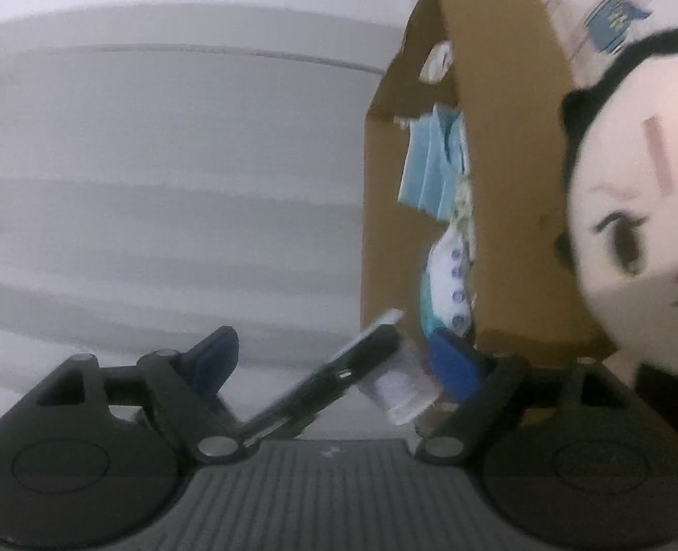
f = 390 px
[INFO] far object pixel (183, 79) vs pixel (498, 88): pixel (183, 79)
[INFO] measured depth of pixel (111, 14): 104.0 cm
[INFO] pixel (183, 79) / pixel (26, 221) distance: 84.9 cm
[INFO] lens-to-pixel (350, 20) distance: 118.6 cm
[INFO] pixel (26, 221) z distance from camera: 111.3 cm
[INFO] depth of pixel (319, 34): 126.0 cm
